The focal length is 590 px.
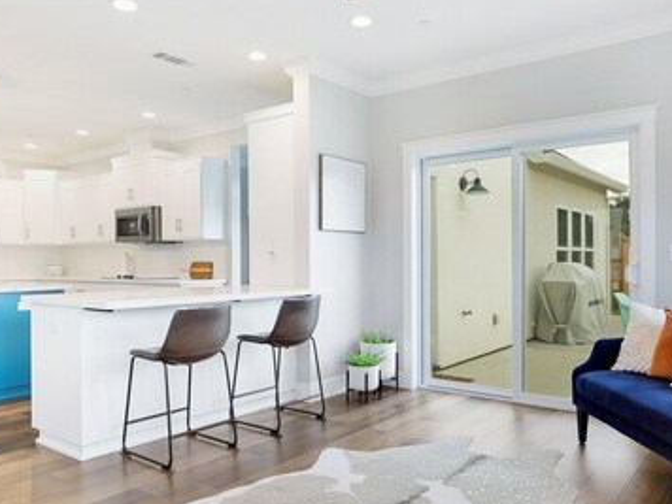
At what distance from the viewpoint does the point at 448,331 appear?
17.1ft

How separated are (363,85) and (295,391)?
274cm

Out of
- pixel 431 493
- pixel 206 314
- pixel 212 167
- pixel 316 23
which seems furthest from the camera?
pixel 212 167

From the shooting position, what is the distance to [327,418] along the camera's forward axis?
4.23 meters

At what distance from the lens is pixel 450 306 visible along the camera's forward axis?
17.1 ft

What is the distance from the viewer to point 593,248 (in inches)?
171

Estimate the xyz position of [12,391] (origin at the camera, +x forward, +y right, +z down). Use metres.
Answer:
(4.88, -2.67, 1.15)

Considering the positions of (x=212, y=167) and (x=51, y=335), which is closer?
(x=51, y=335)

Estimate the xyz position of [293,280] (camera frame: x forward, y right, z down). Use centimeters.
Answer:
(488, -35, 24)

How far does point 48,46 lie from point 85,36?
1.27 feet

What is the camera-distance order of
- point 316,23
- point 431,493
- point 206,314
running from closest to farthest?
point 431,493 < point 206,314 < point 316,23

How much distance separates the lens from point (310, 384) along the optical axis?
484cm

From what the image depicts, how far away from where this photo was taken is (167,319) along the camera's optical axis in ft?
12.8

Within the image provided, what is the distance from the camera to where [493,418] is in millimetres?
4170

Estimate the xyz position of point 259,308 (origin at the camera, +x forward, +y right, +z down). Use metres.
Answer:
(4.52, -0.59, 0.44)

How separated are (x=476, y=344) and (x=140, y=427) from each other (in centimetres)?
285

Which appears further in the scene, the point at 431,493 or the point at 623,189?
the point at 623,189

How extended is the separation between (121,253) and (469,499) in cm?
636

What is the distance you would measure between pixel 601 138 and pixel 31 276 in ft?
25.4

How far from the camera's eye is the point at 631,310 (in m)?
3.51

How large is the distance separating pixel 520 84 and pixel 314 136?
5.47 ft

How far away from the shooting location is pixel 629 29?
13.1 ft

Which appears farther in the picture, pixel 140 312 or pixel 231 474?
pixel 140 312
